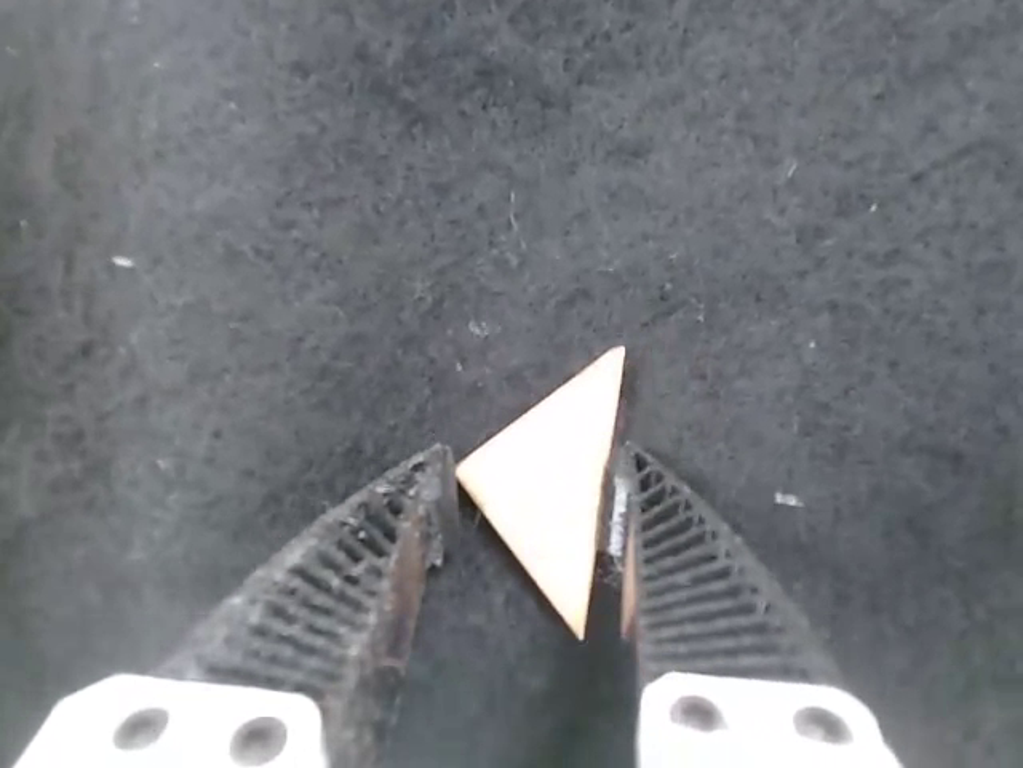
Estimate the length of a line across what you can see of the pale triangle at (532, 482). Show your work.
Real size ≈ 2.5 cm
Endpoints: (455, 471), (602, 493)
Apparent size = √((602 − 455)² + (493 − 471)²) = 149 px
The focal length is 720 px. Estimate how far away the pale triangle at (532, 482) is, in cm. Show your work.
Distance = focal length × real size / apparent size = 720 × 2.5 / 149 = 12.1 cm
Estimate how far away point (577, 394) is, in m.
0.122
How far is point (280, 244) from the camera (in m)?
0.122
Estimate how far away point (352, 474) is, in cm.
12.4
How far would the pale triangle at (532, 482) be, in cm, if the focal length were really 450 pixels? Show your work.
Distance = focal length × real size / apparent size = 450 × 2.5 / 149 = 7.6 cm
